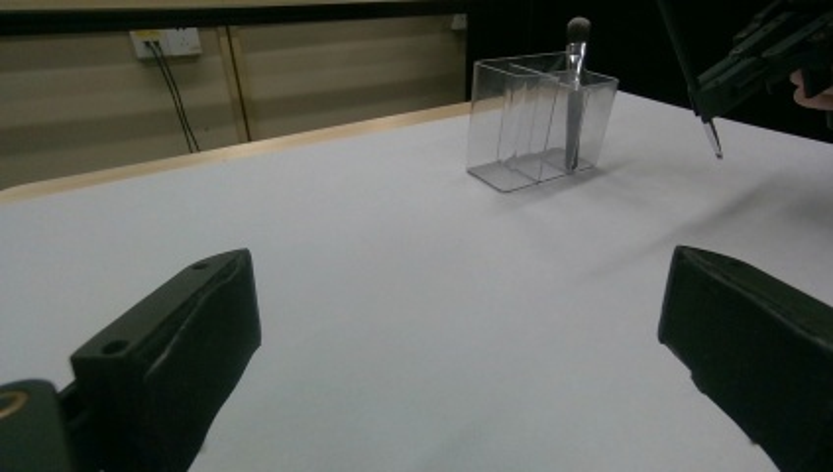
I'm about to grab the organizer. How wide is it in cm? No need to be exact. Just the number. 13
